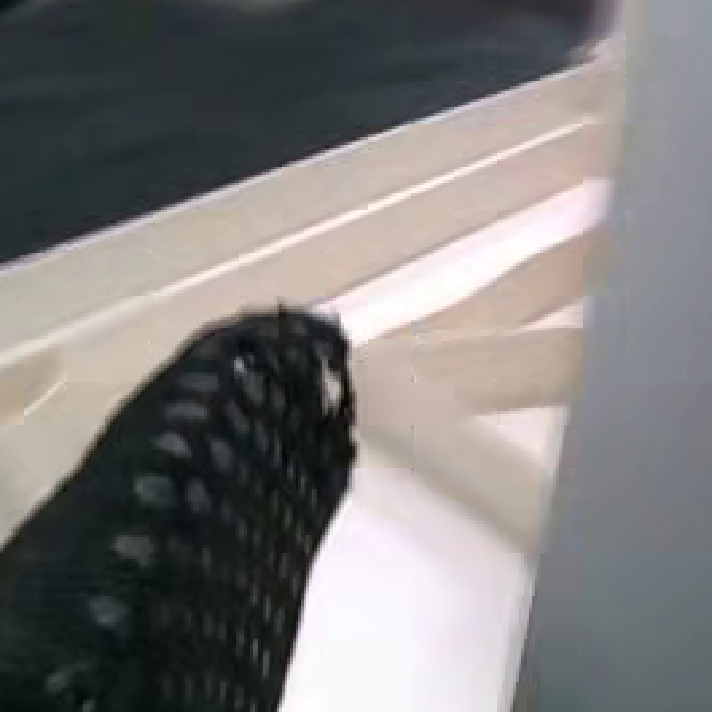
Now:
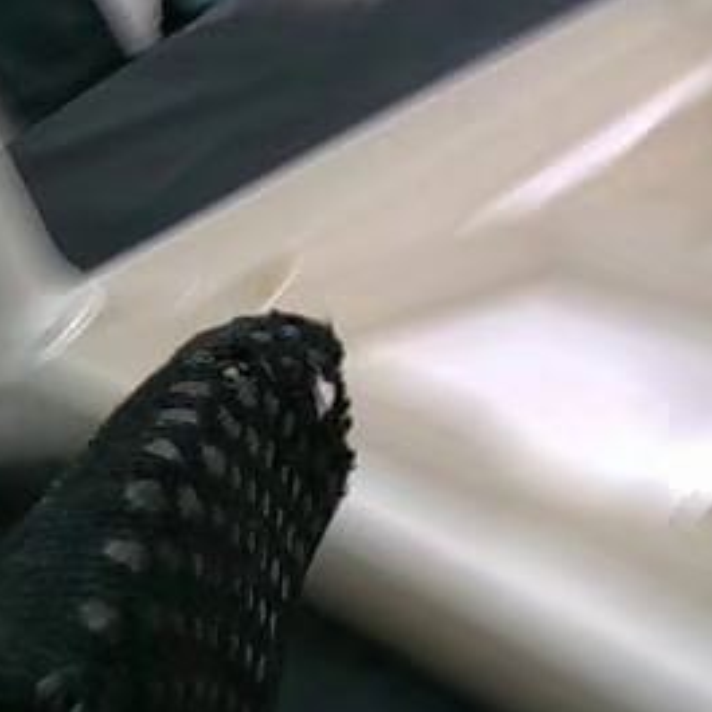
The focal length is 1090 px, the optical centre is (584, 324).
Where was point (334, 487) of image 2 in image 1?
on the gripper
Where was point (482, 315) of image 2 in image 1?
hidden
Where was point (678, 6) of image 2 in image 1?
[576, 119]
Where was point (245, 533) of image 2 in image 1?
on the gripper
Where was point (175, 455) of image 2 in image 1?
on the gripper
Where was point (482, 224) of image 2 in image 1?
hidden
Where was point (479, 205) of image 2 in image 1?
hidden
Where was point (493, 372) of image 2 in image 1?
hidden
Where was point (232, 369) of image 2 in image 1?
on the gripper
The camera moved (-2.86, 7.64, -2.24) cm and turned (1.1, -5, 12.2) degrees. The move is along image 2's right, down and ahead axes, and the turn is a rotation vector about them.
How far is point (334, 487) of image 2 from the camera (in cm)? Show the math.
Same point in image 1: it moves with the camera, so can't triangulate
Depth: about 9.6 cm
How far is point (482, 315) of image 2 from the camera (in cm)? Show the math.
Same point in image 1: hidden, so can't triangulate
Depth: about 40.4 cm
